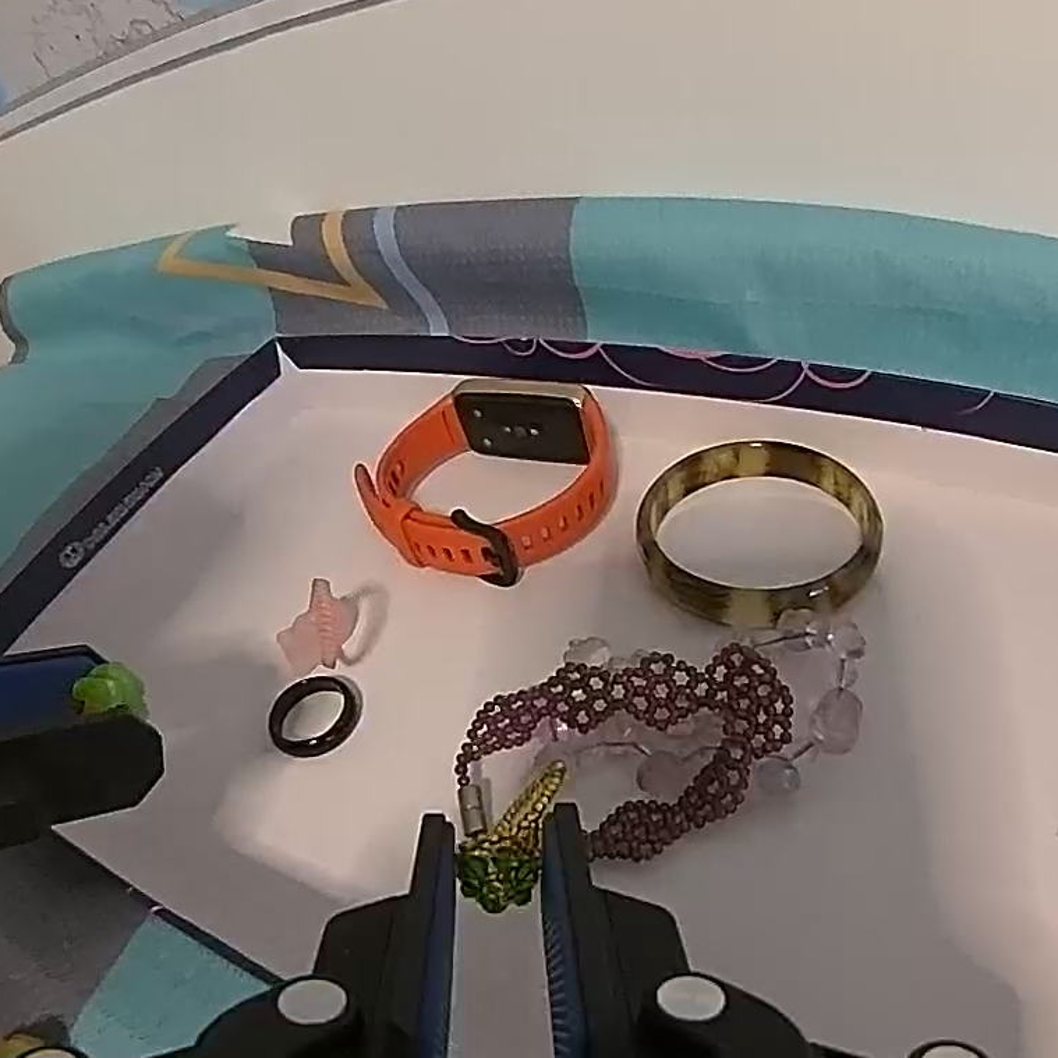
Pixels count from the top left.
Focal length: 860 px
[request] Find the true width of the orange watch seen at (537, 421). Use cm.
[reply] 6.7
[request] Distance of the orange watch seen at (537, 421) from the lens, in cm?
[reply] 23.8
